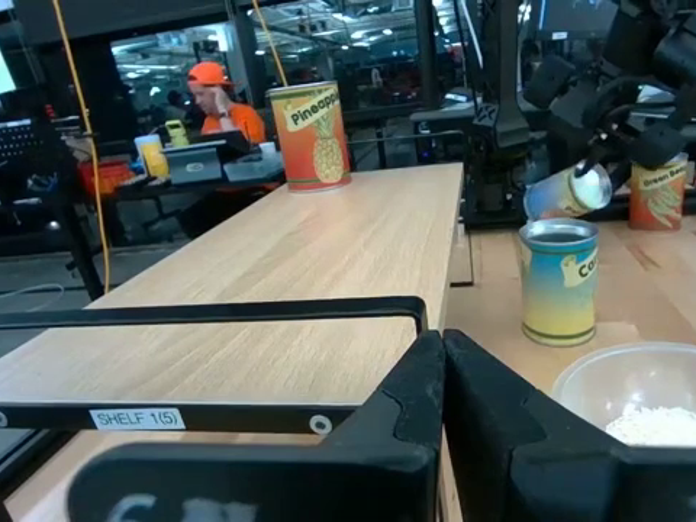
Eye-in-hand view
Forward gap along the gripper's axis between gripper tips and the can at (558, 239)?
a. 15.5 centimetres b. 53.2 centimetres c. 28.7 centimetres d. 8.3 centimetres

c

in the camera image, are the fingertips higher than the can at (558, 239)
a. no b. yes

a

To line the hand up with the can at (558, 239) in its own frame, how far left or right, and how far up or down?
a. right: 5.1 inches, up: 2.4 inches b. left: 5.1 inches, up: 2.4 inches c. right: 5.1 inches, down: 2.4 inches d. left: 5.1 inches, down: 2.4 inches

c

